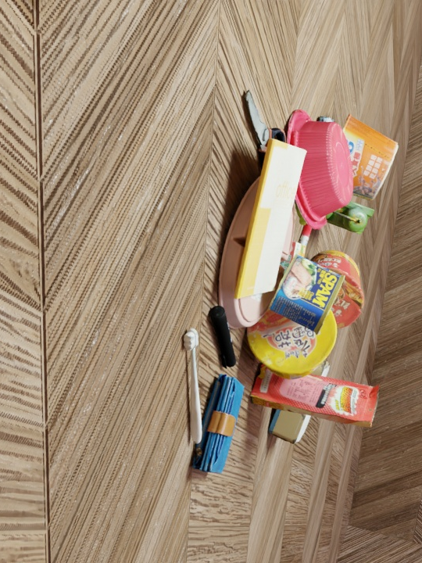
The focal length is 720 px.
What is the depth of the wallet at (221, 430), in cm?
100.5
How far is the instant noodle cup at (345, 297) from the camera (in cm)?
141.1
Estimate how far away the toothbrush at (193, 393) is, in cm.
88.7
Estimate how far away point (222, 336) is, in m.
0.95
